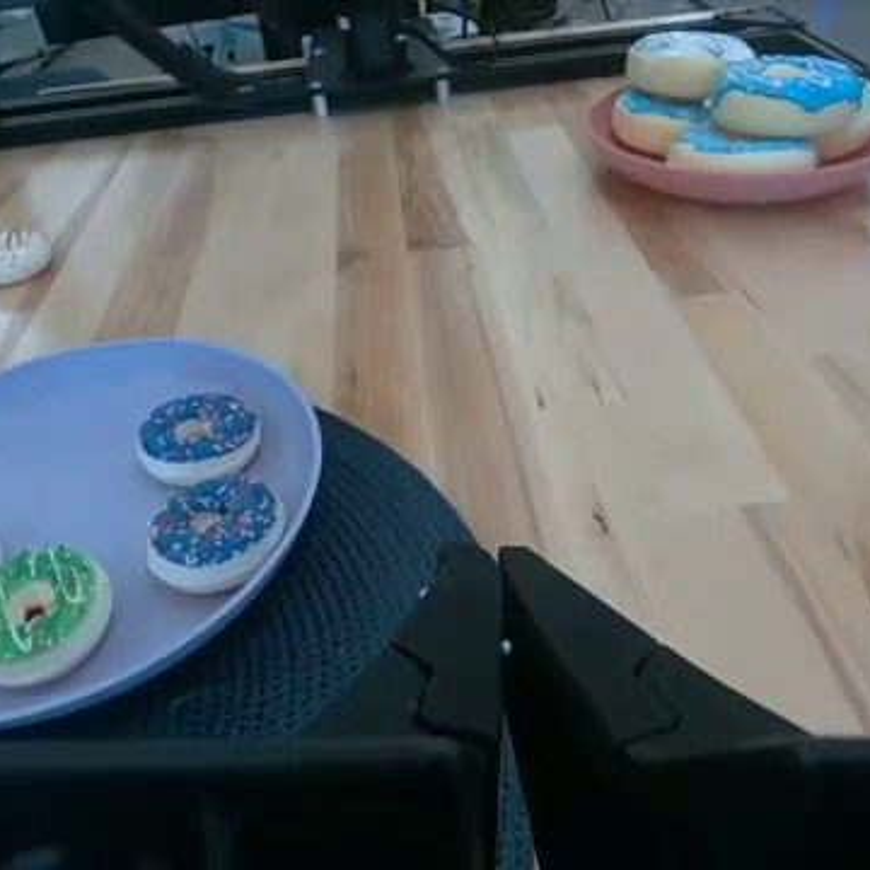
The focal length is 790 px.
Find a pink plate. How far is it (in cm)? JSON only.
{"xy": [738, 189], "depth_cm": 45.5}
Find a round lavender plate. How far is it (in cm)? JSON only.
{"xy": [13, 457], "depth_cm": 33.7}
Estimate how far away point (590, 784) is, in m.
0.07
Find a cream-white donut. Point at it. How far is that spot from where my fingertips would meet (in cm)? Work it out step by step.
Where the fingertips would meet: at (493, 572), depth ~ 10.9 cm
Cream-white donut: at (786, 97), depth ~ 44.5 cm
Forward = object depth - fingertip depth = 44.5 - 10.9 = 33.6 cm
Right of the fingertips ~ 20.1 cm
Down from the fingertips ~ -21.3 cm
Straight-line distance = sqrt(forward**2 + right**2 + down**2) = sqrt(33.6**2 + 20.1**2 + (-21.3)**2) = 44.6 cm
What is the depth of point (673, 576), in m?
0.27
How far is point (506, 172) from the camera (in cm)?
54.7
